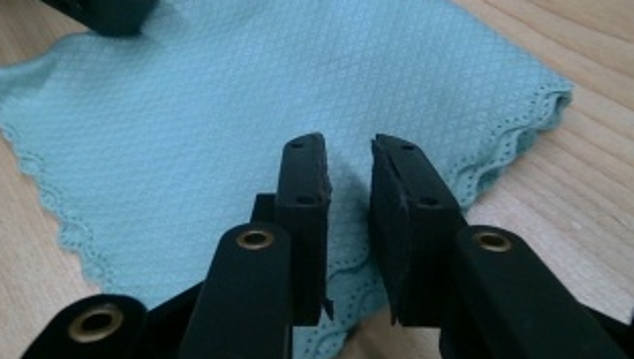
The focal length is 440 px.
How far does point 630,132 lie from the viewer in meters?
0.118

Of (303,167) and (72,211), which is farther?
(72,211)

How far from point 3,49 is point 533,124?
0.175 meters

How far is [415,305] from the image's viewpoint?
0.246 feet

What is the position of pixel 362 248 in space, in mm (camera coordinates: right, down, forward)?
(10, 15, 96)

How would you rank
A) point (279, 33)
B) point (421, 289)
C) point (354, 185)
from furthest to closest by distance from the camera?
point (279, 33) → point (354, 185) → point (421, 289)

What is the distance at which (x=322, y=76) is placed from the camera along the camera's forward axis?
12.0 cm

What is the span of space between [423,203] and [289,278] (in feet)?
0.087

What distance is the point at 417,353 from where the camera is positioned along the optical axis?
0.326 feet

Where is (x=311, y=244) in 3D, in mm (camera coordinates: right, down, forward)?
(-1, 10, 71)

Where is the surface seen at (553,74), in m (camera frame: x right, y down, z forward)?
(0.063, -0.028, 0.116)

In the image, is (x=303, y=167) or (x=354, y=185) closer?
(x=303, y=167)

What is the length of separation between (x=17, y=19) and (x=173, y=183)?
0.101 meters

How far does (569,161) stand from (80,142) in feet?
0.453

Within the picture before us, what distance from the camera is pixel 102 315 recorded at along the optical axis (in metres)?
0.058

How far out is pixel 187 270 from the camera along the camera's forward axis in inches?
3.92

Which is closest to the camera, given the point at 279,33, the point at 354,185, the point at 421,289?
the point at 421,289

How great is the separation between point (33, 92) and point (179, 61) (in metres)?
0.048

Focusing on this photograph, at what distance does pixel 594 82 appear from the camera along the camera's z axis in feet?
0.411

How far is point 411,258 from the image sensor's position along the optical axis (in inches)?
2.85

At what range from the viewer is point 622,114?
0.120m

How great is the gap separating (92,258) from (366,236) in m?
0.072

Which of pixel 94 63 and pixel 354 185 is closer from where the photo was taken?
pixel 354 185
